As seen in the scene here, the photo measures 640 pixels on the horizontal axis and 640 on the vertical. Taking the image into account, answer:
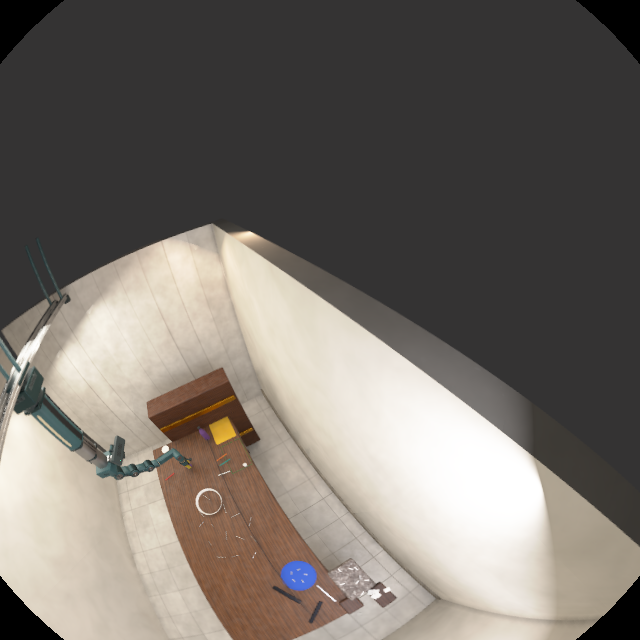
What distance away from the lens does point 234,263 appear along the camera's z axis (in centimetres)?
177.0

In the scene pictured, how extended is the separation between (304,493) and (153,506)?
78.65 inches

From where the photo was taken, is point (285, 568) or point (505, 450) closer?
point (505, 450)

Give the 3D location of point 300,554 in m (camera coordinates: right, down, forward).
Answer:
(-0.147, 1.768, 1.261)

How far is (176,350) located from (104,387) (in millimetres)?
1052

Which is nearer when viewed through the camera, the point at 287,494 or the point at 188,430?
the point at 188,430

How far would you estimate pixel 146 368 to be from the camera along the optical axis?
2.246m

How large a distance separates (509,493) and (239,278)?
1.942 m

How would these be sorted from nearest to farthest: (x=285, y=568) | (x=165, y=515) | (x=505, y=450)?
(x=505, y=450) → (x=285, y=568) → (x=165, y=515)

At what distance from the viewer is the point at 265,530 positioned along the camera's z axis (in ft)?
4.673

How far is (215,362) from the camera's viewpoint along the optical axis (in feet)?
9.124

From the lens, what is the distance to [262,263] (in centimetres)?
119.7

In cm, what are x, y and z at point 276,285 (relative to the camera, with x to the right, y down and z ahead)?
(-20.5, -16.2, 114.2)

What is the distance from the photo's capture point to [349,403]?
96.1 centimetres

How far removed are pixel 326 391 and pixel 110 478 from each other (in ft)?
11.786

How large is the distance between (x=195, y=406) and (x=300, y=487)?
148.8cm

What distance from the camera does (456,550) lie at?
24.78 inches

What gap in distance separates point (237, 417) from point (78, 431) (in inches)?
66.32

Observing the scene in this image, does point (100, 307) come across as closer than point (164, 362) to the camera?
Yes

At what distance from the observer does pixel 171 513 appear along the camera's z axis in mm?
1439

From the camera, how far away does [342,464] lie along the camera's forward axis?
1474 mm

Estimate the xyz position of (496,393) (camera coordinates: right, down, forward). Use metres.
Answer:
(0.404, 0.168, 0.448)

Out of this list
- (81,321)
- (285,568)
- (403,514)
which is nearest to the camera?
(403,514)
